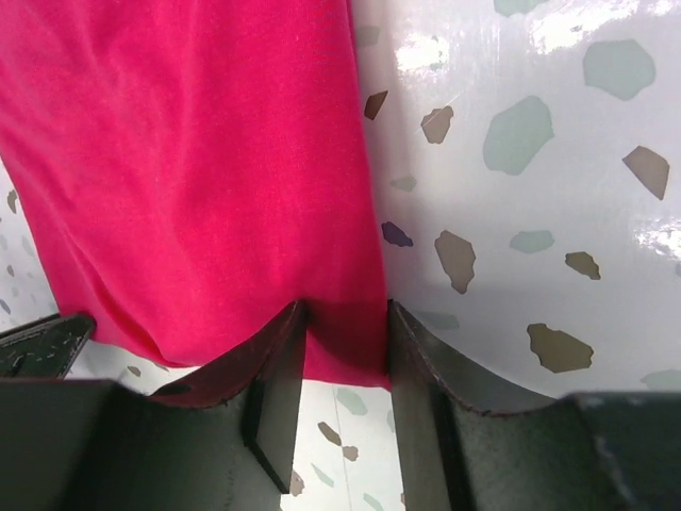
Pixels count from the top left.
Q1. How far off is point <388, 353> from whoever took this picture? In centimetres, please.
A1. 14.6

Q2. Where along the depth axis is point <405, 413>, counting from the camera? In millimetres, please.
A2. 103

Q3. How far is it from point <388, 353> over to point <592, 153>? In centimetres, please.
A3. 8.7

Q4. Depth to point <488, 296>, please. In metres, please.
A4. 0.131

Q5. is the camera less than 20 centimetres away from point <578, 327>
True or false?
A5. true

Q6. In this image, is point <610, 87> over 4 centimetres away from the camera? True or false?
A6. true

